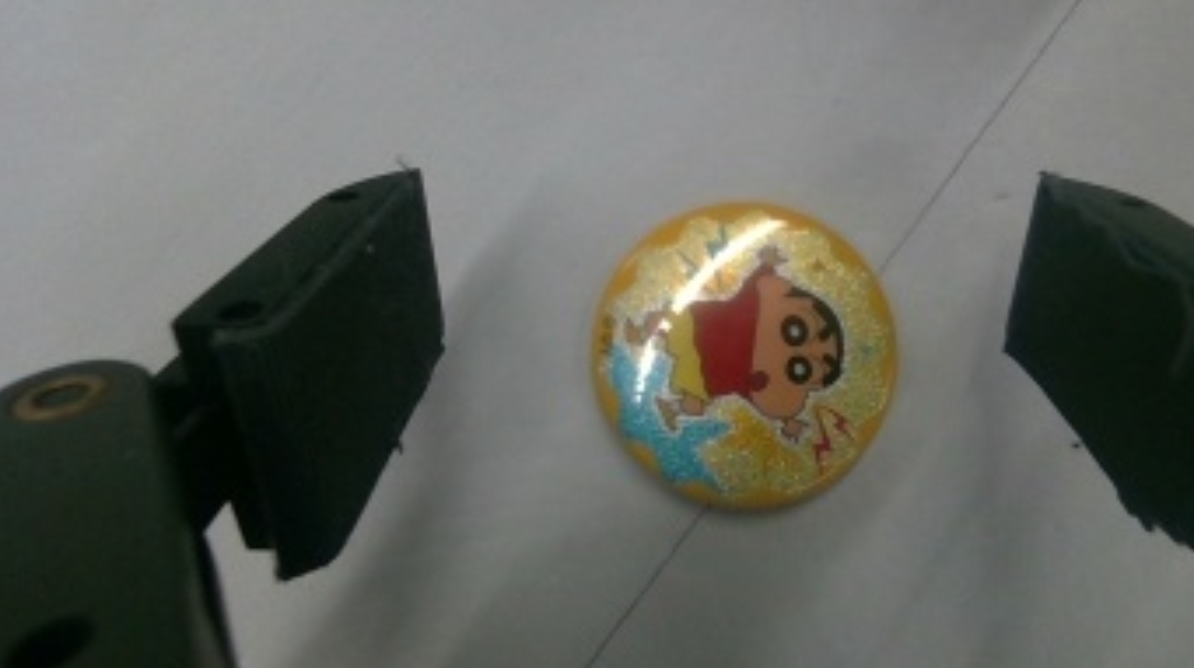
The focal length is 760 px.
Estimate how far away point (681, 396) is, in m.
0.107
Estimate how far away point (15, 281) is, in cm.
11.4
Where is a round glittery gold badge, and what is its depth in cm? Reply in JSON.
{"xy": [744, 351], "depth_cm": 10.8}
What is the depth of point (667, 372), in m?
0.108
